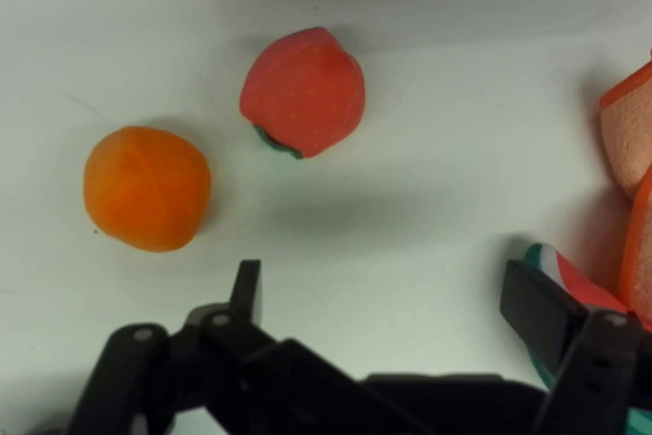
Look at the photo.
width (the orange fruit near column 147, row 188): 6 centimetres
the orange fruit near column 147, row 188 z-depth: 19 centimetres
